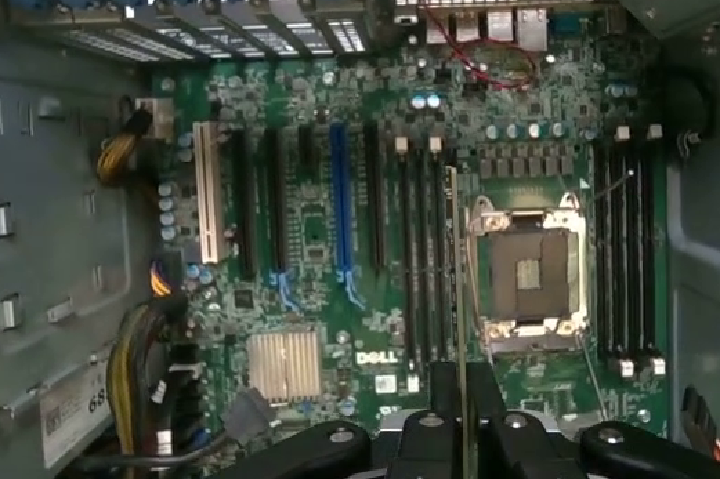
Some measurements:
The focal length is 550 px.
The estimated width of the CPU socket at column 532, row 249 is 7.2 cm.
